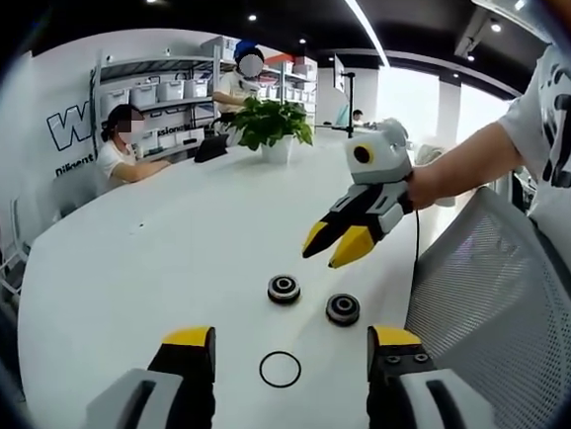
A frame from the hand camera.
How much is the width of the small round metal wheel near x=285, y=290 (cm)?
4.1
Estimate depth: the small round metal wheel near x=285, y=290. In cm, please.
26.3
